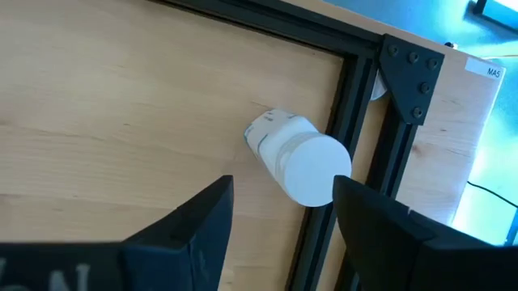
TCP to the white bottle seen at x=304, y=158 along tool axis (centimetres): 3.1
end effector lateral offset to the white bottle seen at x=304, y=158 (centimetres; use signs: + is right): 1.3
